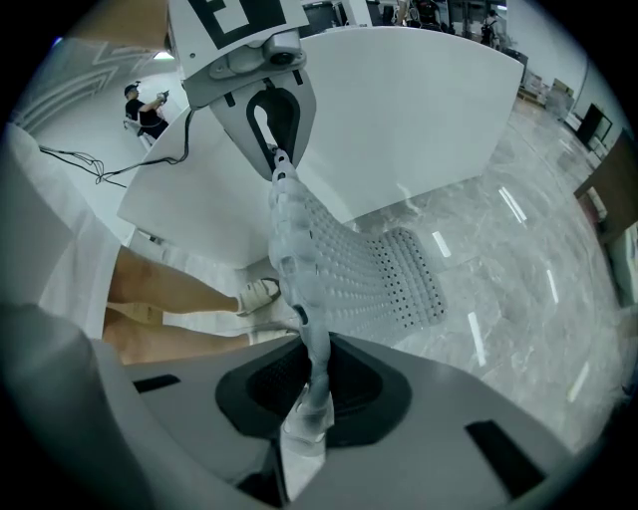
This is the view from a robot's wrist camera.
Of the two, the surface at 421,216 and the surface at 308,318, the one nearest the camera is the surface at 308,318.
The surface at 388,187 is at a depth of 0.504 metres.
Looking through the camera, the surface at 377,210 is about 0.609 metres away.
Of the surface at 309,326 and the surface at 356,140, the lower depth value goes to the surface at 309,326.
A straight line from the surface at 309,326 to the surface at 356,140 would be 0.429 metres long.
